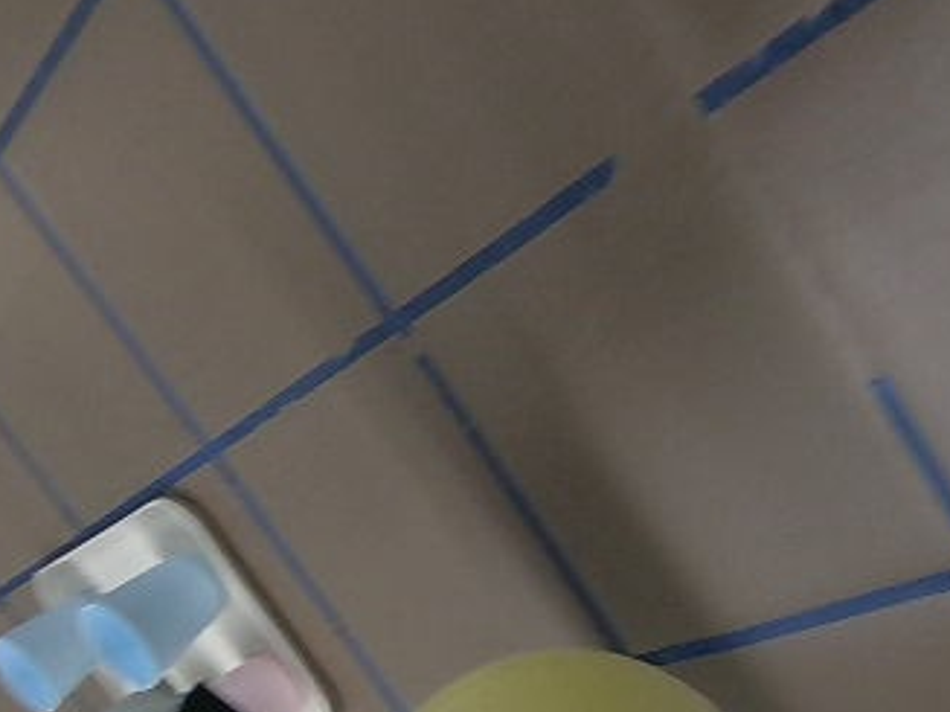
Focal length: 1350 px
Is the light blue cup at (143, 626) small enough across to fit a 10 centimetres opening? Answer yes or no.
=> Yes.
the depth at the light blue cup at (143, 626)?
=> 96.5 centimetres.
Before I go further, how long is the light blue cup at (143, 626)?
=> 10.6 centimetres.
